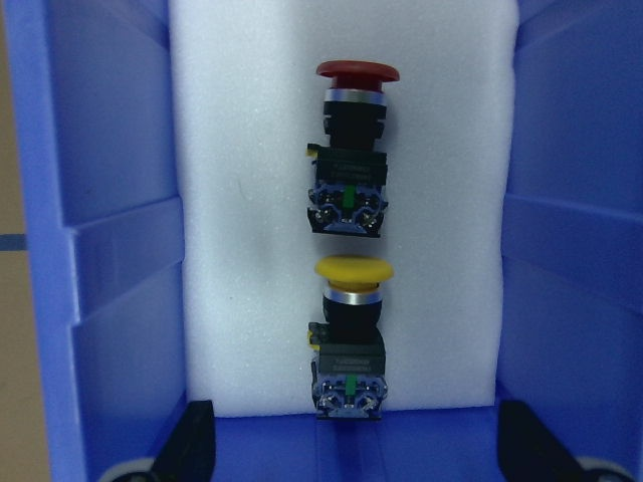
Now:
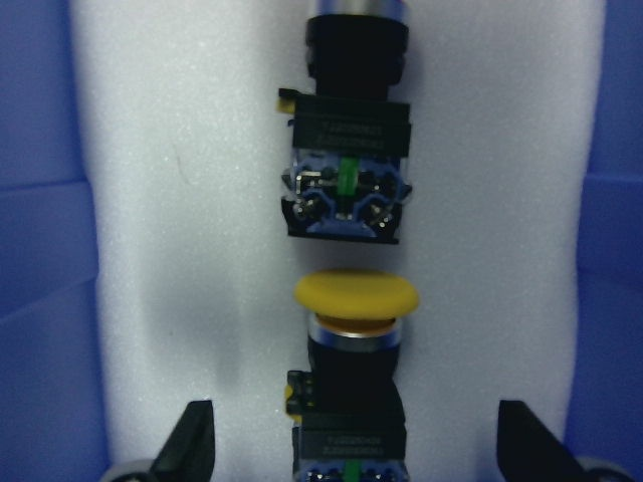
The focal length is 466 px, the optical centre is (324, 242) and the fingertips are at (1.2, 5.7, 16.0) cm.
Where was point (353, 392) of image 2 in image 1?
[351, 332]
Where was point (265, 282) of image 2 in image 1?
[295, 263]
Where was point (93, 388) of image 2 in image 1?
[178, 334]
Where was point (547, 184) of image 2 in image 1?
[479, 200]
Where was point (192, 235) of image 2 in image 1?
[246, 232]
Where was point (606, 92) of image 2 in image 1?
[516, 140]
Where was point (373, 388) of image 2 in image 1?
[364, 329]
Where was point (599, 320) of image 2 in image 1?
[514, 290]
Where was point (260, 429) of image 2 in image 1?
[289, 364]
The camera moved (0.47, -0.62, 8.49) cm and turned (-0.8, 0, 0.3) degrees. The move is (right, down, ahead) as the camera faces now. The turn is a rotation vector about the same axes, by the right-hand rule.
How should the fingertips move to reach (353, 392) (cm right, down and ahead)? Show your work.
Match in image 1: (351, 332)
Lens distortion: small
With the camera's turn undone = (351, 332) rotated by (0.8, 0, -0.3) degrees = (351, 325)
Disparity in y = 325 - 392 = -67 px
Pixels from centre = 325 - 242 = 83 px
Depth = (focal length · move down - pixels from centre · move ahead) / disparity = (466 · (-0.62) - 83 · 8.49) / (-67) = (-288.92 - 704.67) / (-67) = -993.59 / (-67) = 14.8 cm
Right of the camera = (x - centre x) · depth / focal length = (353 - 324) · 14.8 / 466 = 0.9 cm
Down from the camera = (y - centre y) · depth / focal length = (392 - 242) · 14.8 / 466 = 4.8 cm
Offset = (right, down, depth) - fingertips = (0.9, 4.8, 14.8) - (1.2, 5.7, 16.0) = (-0.3, -0.9, -1.2) cm
Between the fingers? maybe
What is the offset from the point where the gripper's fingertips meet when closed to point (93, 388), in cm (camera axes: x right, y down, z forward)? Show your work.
Match in image 1: (178, 334)
Lens distortion: small
With the camera's turn undone = (178, 334) rotated by (0.8, 0, -0.3) degrees = (179, 328)
Disparity in x = 179 - 93 = 86 px
Pixels from centre = 179 - 324 = -145 px
Depth = (focal length · move right - pixels from centre · move ahead) / disparity = (466 · 0.47 - (-145) · 8.49) / 86 = (219.02 - (-1231.05)) / 86 = 1450.07 / 86 = 16.9 cm
Right of the camera = (x - centre x) · depth / focal length = (93 - 324) · 16.9 / 466 = -8.4 cm
Down from the camera = (y - centre y) · depth / focal length = (388 - 242) · 16.9 / 466 = 5.3 cm
Offset = (right, down, depth) - fingertips = (-8.4, 5.3, 16.9) - (1.2, 5.7, 16.0) = (-9.6, -0.4, 0.9) cm
Between the fingers? no
